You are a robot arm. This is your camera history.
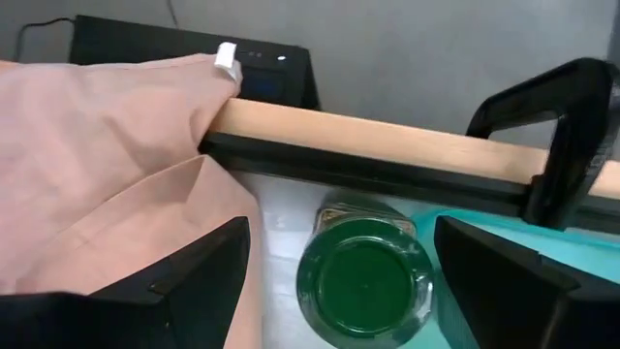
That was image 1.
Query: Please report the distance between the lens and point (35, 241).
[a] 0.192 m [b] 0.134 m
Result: a
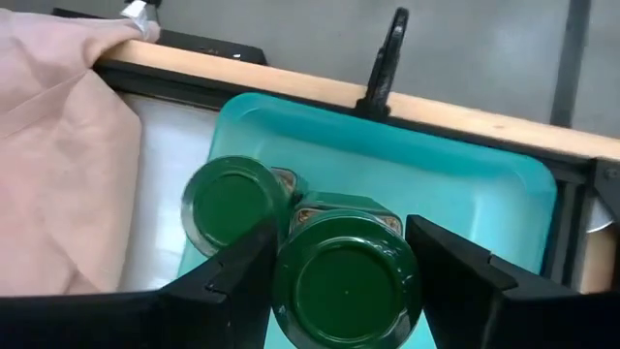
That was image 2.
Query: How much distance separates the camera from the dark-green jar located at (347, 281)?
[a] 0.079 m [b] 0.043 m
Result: a
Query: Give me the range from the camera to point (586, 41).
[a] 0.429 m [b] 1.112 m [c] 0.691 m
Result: b
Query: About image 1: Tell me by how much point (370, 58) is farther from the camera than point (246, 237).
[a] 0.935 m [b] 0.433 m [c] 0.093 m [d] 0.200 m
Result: a
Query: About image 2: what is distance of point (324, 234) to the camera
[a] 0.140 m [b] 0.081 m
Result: b
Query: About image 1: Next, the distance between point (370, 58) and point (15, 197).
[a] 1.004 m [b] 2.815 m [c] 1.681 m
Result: a
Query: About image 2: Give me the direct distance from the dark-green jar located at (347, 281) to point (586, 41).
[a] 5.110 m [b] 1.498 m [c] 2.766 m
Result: b
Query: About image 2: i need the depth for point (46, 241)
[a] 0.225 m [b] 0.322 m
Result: a
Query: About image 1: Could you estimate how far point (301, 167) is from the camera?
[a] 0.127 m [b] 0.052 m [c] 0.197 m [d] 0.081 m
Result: c
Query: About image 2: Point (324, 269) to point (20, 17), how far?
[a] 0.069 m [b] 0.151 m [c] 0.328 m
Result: c
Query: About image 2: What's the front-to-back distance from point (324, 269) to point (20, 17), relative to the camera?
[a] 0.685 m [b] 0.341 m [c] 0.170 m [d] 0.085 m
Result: c
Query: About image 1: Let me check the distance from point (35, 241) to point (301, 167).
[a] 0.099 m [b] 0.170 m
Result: b
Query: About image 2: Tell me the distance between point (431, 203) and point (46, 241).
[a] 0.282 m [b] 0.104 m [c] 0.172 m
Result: a
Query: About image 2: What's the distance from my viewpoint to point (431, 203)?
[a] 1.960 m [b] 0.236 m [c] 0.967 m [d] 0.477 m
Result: b
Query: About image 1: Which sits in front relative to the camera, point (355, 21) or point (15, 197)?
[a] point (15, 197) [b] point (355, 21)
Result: a
